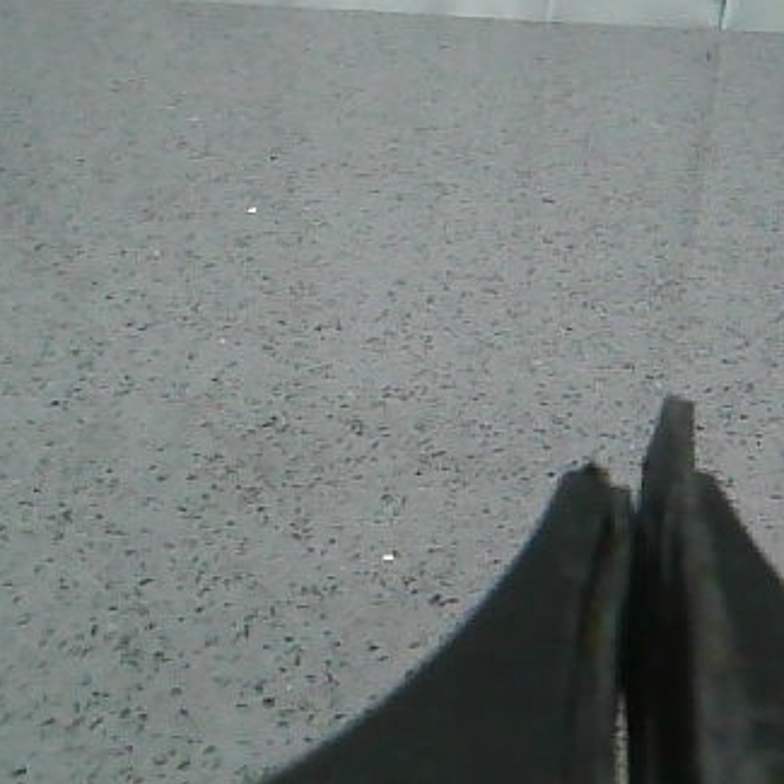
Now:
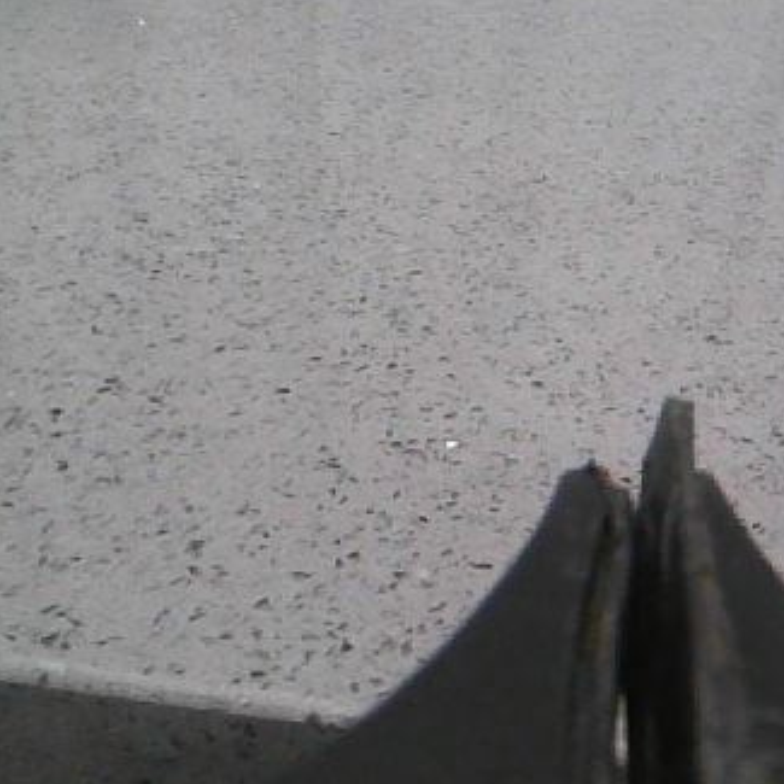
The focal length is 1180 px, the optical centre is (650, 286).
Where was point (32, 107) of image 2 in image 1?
out of view
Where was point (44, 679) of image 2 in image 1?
out of view
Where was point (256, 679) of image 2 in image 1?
out of view
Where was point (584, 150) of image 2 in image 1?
[317, 367]
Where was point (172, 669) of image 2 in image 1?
out of view
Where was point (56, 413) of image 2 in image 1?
out of view
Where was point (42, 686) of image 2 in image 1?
out of view
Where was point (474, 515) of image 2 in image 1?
out of view
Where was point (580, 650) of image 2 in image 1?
on the gripper
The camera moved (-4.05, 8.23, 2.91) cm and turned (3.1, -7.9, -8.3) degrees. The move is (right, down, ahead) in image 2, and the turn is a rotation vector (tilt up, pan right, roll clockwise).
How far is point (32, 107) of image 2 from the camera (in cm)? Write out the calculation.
Same point in image 1: out of view, so can't triangulate
Estimated depth ≈ 35.9 cm
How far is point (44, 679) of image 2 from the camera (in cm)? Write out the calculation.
Same point in image 1: out of view, so can't triangulate
Estimated depth ≈ 17.9 cm
